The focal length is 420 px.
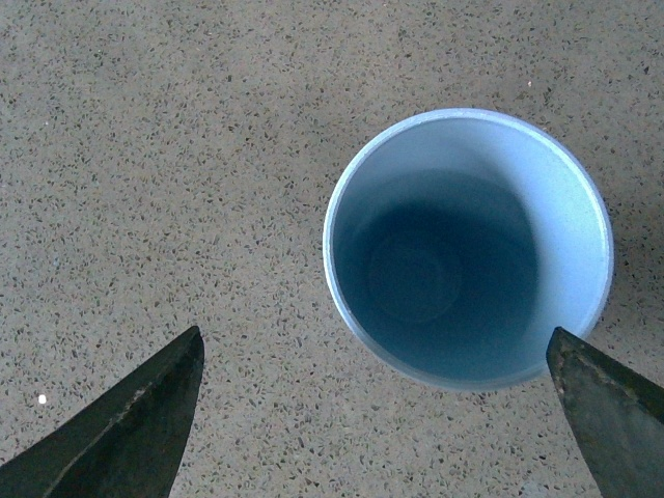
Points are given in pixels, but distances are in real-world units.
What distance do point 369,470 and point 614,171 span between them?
0.200 meters

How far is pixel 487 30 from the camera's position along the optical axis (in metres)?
0.237

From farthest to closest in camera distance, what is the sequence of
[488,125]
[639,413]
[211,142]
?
1. [211,142]
2. [488,125]
3. [639,413]

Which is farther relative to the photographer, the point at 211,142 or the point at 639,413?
the point at 211,142

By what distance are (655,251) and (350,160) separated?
0.164 metres

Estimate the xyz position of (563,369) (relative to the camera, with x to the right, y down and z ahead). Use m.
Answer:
(0.052, 0.026, 0.093)

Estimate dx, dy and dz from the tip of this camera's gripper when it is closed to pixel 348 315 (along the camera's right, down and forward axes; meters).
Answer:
(-0.004, -0.005, 0.009)

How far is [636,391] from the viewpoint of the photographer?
2.95 inches

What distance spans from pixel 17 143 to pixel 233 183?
0.135 meters

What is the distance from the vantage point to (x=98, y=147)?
0.780 ft

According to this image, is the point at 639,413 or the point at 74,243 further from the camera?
the point at 74,243

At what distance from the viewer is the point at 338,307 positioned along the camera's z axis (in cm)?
11.1

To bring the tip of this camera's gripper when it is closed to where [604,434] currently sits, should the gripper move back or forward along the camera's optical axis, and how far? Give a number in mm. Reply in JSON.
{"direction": "back", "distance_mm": 21}

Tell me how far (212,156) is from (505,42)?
0.180 metres

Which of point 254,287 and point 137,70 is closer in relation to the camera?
point 254,287

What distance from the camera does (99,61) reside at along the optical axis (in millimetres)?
248

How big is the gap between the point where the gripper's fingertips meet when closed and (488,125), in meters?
0.070

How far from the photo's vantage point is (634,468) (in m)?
0.074

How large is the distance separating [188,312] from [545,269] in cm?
17.0

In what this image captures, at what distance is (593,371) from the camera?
0.269 ft

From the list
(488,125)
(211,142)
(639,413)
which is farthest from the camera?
(211,142)

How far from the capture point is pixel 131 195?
23.2 centimetres

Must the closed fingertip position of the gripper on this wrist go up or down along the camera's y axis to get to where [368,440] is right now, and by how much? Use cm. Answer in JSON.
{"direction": "down", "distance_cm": 7.0}

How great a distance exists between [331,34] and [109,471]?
0.802ft

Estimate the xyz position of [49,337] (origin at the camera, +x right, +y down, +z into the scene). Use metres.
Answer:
(-0.152, 0.044, 0.221)

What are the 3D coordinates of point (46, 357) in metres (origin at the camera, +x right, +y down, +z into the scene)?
(-0.152, 0.055, 0.219)

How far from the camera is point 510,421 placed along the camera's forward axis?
0.200 metres
